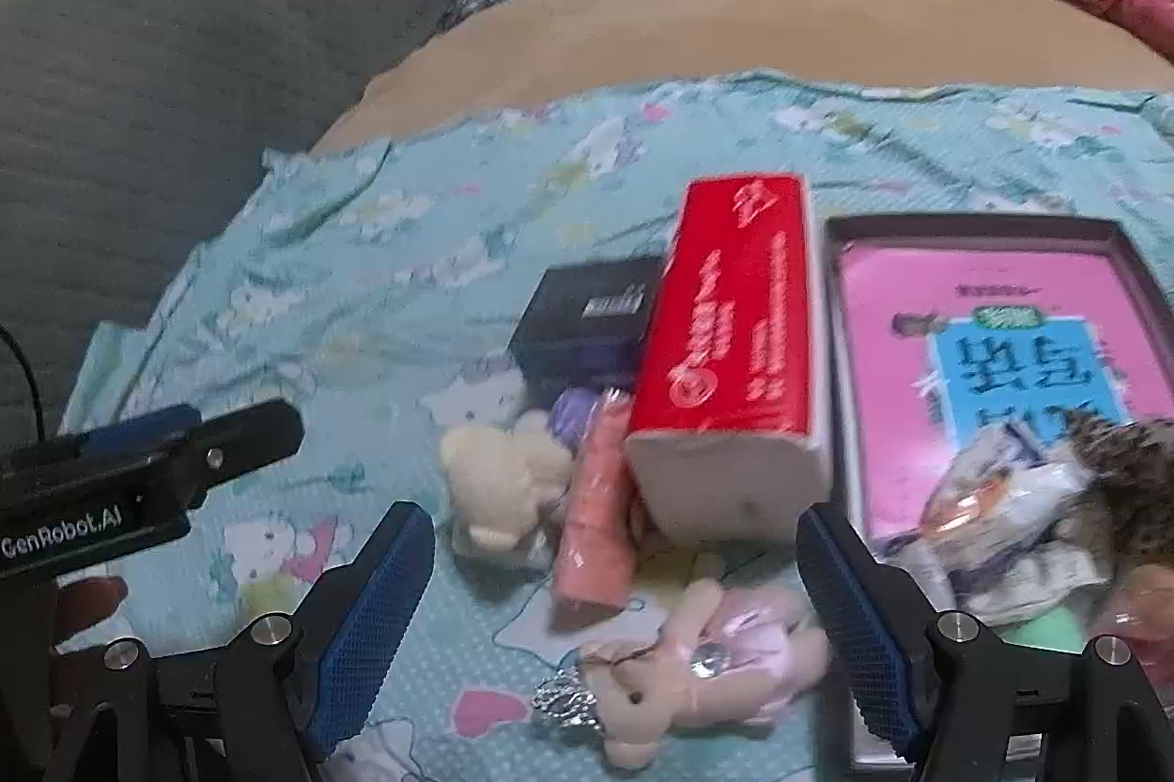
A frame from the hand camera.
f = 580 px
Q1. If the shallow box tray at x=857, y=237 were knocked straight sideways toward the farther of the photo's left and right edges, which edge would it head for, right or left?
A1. left

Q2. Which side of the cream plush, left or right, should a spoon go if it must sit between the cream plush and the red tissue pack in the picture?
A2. right

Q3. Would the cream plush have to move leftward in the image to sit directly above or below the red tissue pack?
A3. no

